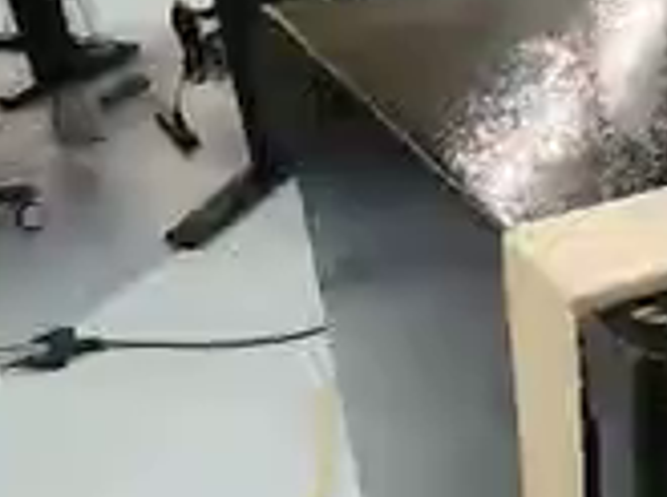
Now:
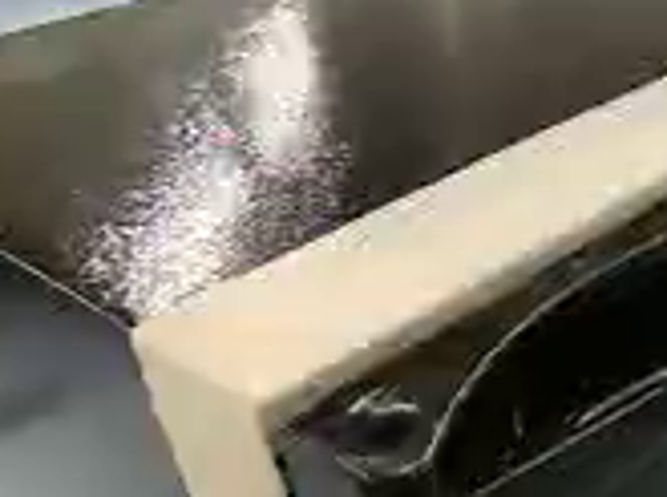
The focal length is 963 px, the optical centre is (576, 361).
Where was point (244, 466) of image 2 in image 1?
[554, 338]
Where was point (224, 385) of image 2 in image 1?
[554, 280]
